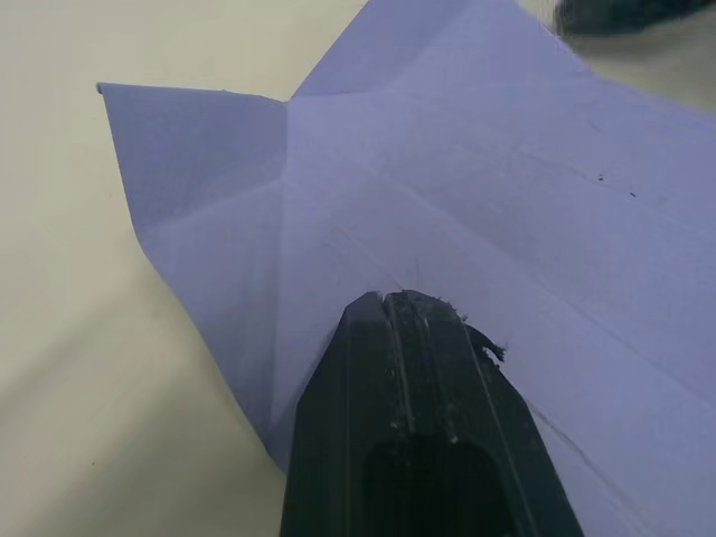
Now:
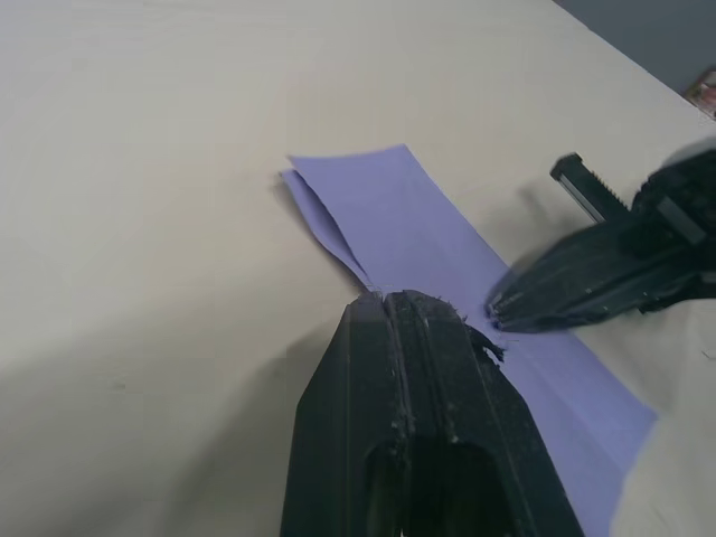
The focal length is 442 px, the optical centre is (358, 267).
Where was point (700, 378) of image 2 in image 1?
out of view
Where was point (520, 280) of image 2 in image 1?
moved
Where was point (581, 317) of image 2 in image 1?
moved
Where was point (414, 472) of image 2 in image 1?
on the gripper
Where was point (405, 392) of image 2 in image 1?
on the gripper
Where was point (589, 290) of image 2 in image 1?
moved
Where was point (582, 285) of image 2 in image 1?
moved
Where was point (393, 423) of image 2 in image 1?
on the gripper
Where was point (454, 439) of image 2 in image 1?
on the gripper
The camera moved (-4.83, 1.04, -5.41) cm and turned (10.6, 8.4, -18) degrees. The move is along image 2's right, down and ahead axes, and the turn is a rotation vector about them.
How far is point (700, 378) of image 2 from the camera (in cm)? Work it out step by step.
Match in image 1: out of view, so can't triangulate
Estimated depth ≈ 18.3 cm
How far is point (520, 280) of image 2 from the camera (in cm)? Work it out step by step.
Match in image 1: it moved, so can't triangulate
Estimated depth ≈ 15.7 cm
